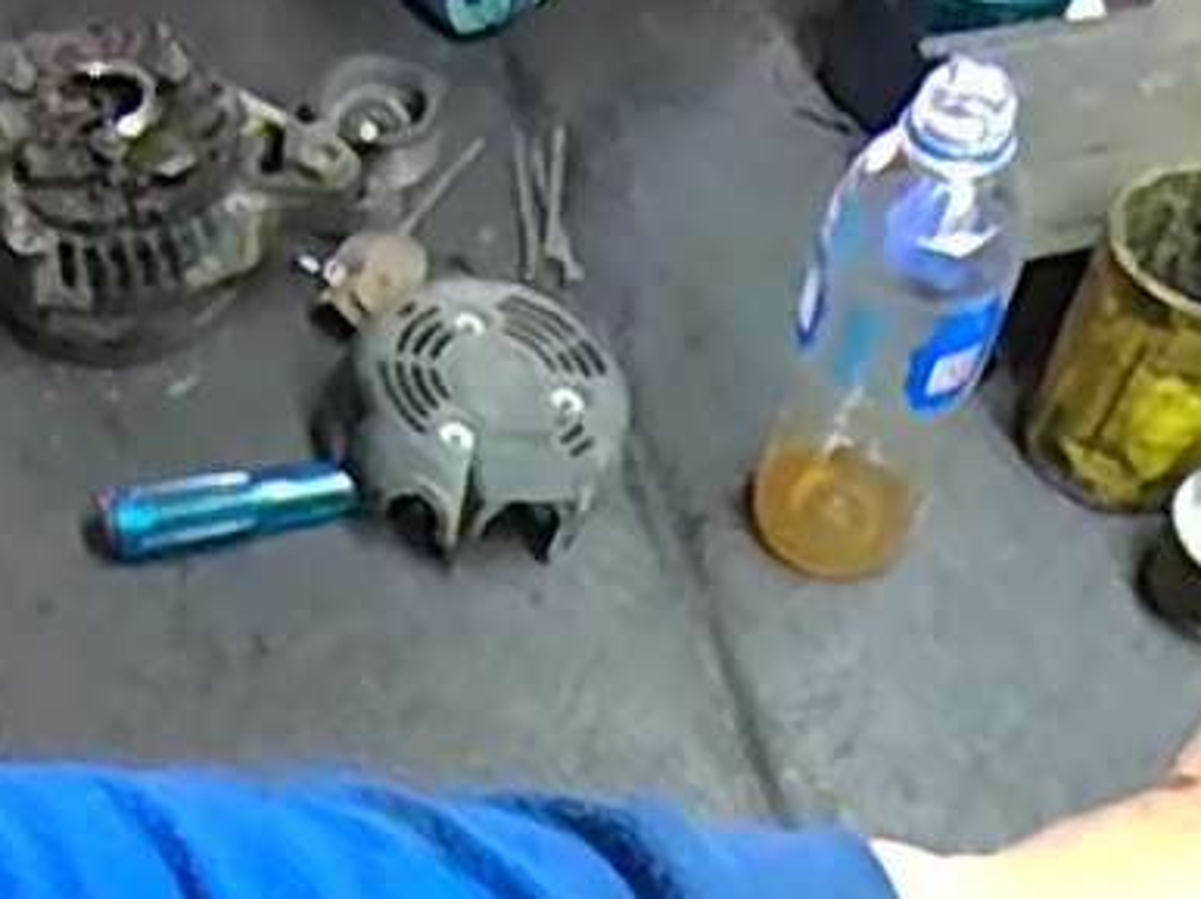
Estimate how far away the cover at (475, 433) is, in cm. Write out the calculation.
Endpoints: (319, 421), (630, 419)
Actual size ~ 11.8 cm
Apparent size = sqrt((630 - 319)**2 + (421 - 419)**2) = 311 px
Focal length ~ 1970 px
Distance from the camera = focal length * actual size / apparent size = 1970 * 11.8 / 311 = 74.7 cm
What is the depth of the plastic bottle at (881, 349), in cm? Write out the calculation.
Endpoints: (982, 60), (810, 578)
Actual size ~ 18.5 cm
Apparent size = sqrt((982 - 810)**2 + (578 - 60)**2) = 546 px
Distance from the camera = focal length * actual size / apparent size = 1970 * 18.5 / 546 = 66.7 cm
